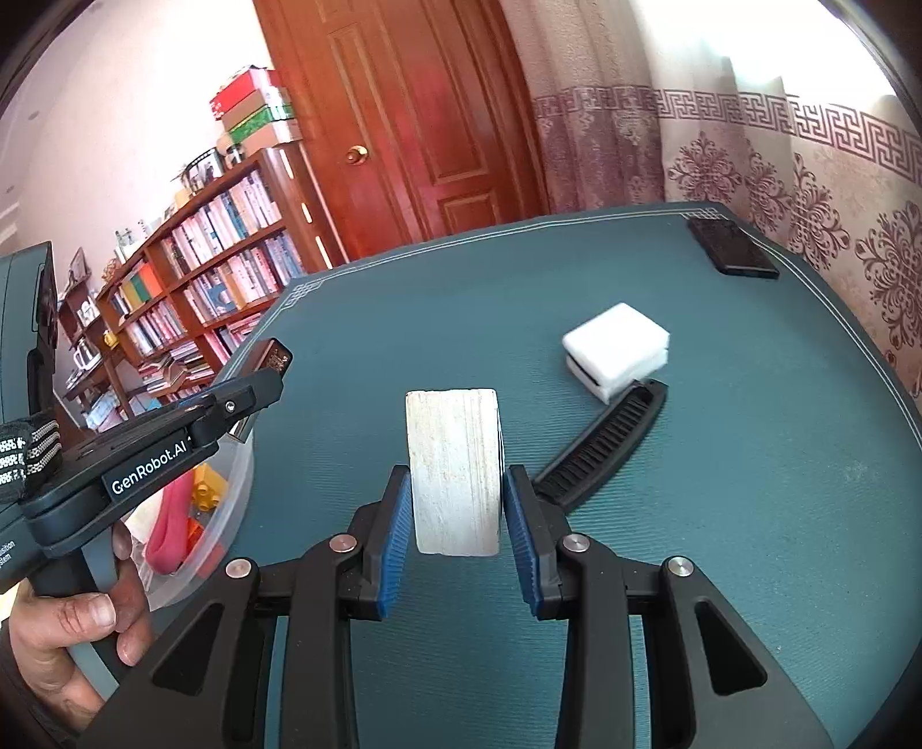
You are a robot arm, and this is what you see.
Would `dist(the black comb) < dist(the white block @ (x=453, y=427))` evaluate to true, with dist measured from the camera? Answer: no
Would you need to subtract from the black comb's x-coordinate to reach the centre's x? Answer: yes
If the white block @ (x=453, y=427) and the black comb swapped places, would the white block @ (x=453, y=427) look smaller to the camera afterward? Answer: yes
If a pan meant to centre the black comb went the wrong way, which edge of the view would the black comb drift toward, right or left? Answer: right
